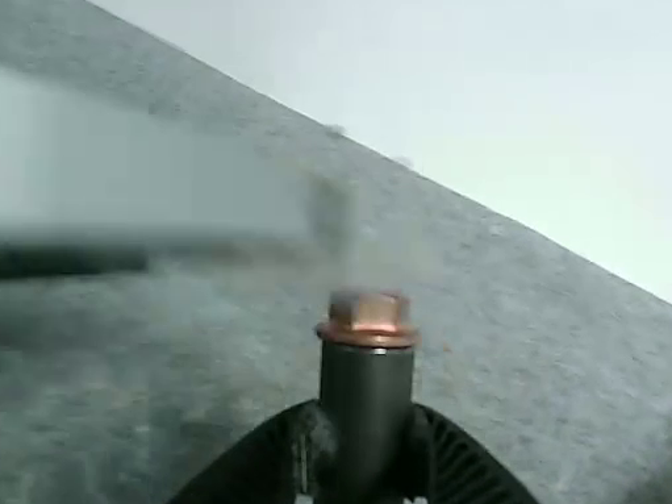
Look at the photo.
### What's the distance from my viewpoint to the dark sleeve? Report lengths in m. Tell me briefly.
From where the picture was taken, the dark sleeve is about 0.11 metres away.

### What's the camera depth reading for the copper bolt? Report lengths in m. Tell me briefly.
In this image, the depth of the copper bolt is roughly 0.12 metres.

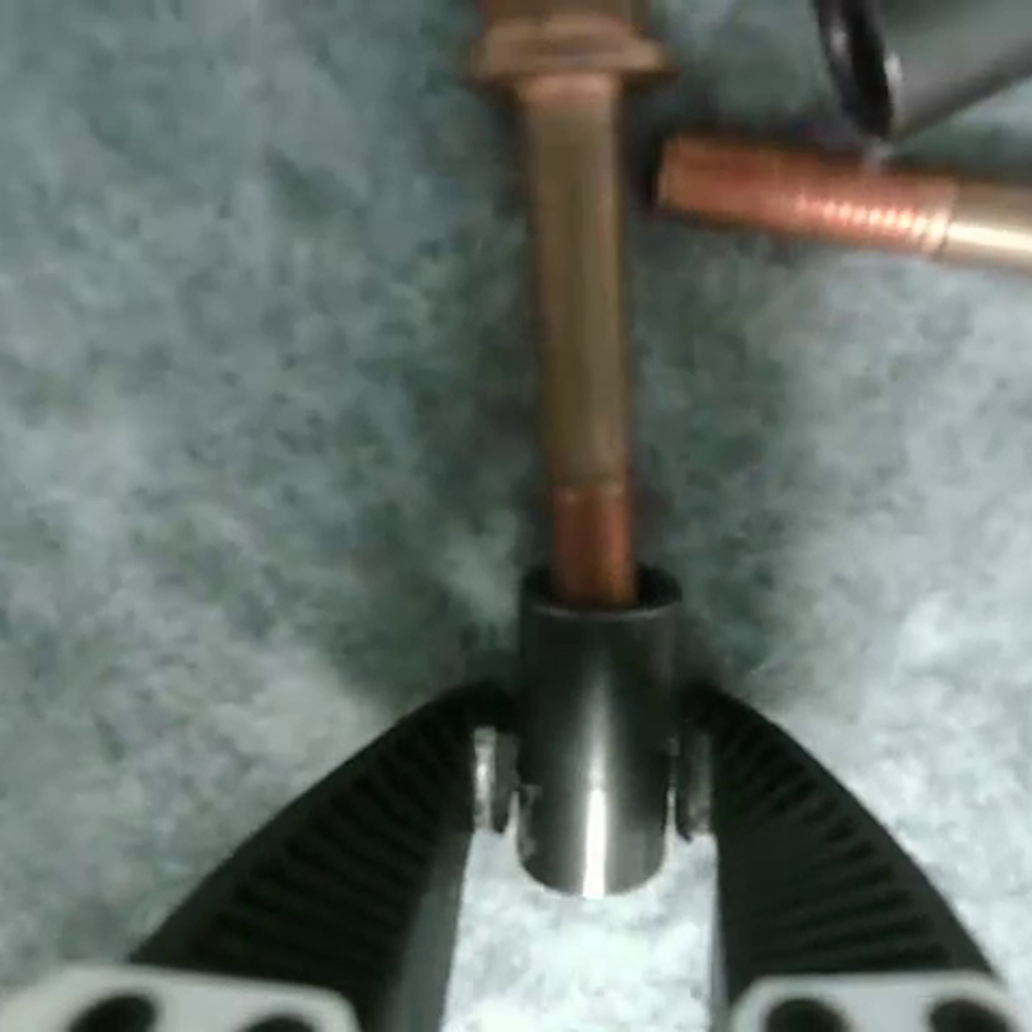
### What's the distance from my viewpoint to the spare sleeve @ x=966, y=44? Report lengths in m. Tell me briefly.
From where the picture was taken, the spare sleeve @ x=966, y=44 is about 0.09 metres away.

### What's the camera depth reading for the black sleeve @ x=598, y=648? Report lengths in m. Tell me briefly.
In this image, the depth of the black sleeve @ x=598, y=648 is roughly 0.10 metres.

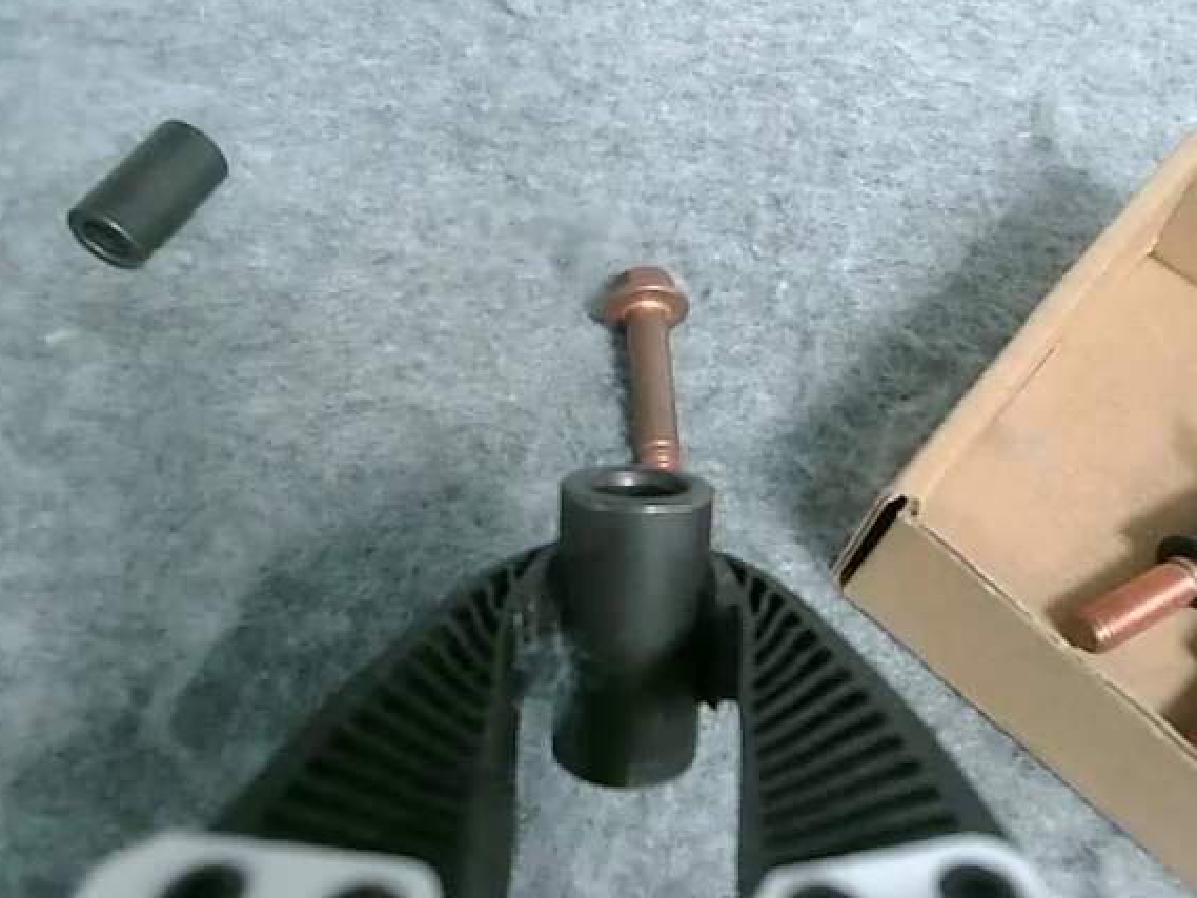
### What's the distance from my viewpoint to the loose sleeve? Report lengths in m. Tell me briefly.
From where the picture was taken, the loose sleeve is about 0.21 metres away.

